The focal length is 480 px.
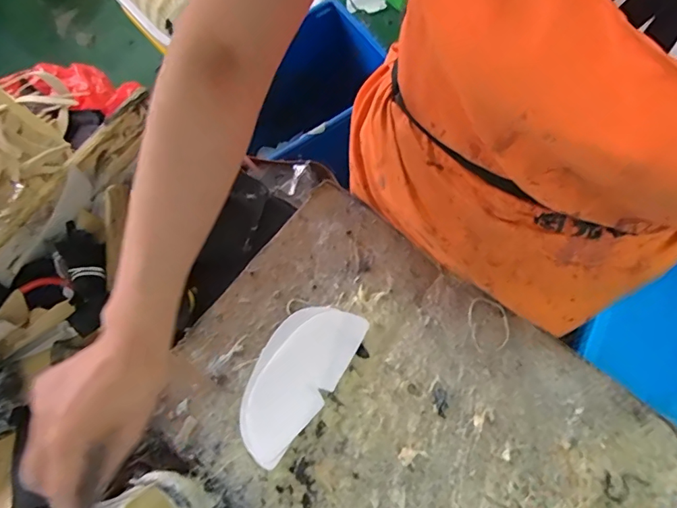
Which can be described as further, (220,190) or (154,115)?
(220,190)

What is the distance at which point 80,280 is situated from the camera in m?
0.497

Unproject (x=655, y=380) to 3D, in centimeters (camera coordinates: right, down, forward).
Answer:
(73.6, 29.4, 112.9)

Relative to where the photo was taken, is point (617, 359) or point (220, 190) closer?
point (220, 190)

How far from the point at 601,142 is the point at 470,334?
0.339m

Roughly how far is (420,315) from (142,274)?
0.298m

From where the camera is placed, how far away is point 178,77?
313 mm

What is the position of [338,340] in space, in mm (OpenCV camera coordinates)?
(0, 91, 499)

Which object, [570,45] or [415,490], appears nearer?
[570,45]

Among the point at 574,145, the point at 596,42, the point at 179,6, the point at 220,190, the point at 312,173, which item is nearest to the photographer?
the point at 596,42

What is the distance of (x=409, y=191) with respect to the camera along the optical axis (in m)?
0.414

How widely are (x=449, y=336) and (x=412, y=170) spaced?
0.198 m

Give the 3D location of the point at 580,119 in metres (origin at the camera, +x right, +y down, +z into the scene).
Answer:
(0.100, -0.055, 0.200)

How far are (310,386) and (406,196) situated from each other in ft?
0.699

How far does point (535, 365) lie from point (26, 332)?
0.542 m

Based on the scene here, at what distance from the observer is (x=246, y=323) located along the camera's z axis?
1.673 ft

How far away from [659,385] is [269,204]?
3.451 ft

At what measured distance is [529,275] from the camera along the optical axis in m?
0.414

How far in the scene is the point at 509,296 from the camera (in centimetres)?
45.1

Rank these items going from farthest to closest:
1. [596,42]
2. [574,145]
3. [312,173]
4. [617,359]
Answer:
[617,359]
[312,173]
[574,145]
[596,42]

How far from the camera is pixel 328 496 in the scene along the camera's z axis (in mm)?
459

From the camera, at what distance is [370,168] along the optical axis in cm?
46.7

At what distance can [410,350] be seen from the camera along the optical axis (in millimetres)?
505
